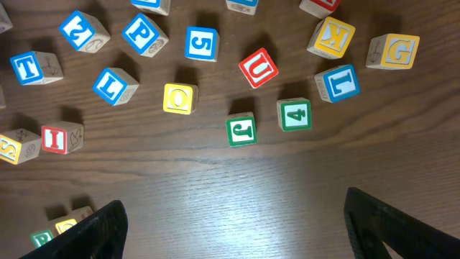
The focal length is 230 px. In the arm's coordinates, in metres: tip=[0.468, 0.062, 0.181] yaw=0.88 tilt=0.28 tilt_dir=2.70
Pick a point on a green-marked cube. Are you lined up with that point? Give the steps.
Green-marked cube: pixel (240, 123)
Where the gripper would land: (238, 137)
Error right in the picture ≈ 0.001 m
Error up in the picture ≈ 0.015 m
Picture right, in the arm's axes = (cos(yaw), sin(yaw)) = (cos(0.88), sin(0.88)) = (0.637, 0.771)
Picture up, in the arm's axes = (-sin(yaw), cos(yaw)) = (-0.771, 0.637)
Move = error right · picture right + error up · picture up = 0.001 · (0.637, 0.771) + 0.015 · (-0.771, 0.637) = (-0.011, 0.010) m
Target = tip + move = (0.468, 0.062) + (-0.011, 0.010) = (0.457, 0.072) m
Distance to move = √((-0.011)² + 0.010²) = 0.015 m
Lined up (within 0.02 m)? 0.015 < 0.02, so yes
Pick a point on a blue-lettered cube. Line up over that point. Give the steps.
Blue-lettered cube: pixel (142, 33)
Where the gripper would land: (238, 137)
Error right in the picture ≈ -0.099 m
Error up in the picture ≈ 0.107 m
Picture right, in the arm's axes = (cos(yaw), sin(yaw)) = (cos(0.88), sin(0.88)) = (0.637, 0.771)
Picture up, in the arm's axes = (-sin(yaw), cos(yaw)) = (-0.771, 0.637)
Move = error right · picture right + error up · picture up = -0.099 · (0.637, 0.771) + 0.107 · (-0.771, 0.637) = (-0.146, -0.008) m
Target = tip + move = (0.468, 0.062) + (-0.146, -0.008) = (0.322, 0.054) m
Distance to move = √((-0.146)² + (-0.008)²) = 0.146 m
Lined up to begin with (within 0.02 m)? 0.146 ≥ 0.02, so no
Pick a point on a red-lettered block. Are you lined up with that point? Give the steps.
Red-lettered block: pixel (257, 67)
Where the gripper would land: (238, 137)
Error right in the picture ≈ 0.018 m
Error up in the picture ≈ 0.073 m
Picture right, in the arm's axes = (cos(yaw), sin(yaw)) = (cos(0.88), sin(0.88)) = (0.637, 0.771)
Picture up, in the arm's axes = (-sin(yaw), cos(yaw)) = (-0.771, 0.637)
Move = error right · picture right + error up · picture up = 0.018 · (0.637, 0.771) + 0.073 · (-0.771, 0.637) = (-0.045, 0.060) m
Target = tip + move = (0.468, 0.062) + (-0.045, 0.060) = (0.423, 0.122) m
Distance to move = √((-0.045)² + 0.060²) = 0.075 m
Lined up (within 0.02 m)? 0.075 ≥ 0.02, so no
